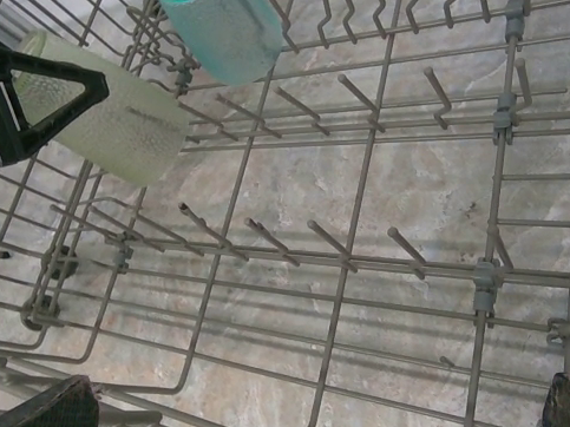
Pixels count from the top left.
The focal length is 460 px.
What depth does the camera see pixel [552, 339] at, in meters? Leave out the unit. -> 0.236
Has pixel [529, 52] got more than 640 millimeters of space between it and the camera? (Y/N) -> N.
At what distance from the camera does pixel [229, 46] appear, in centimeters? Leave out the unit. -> 36.3
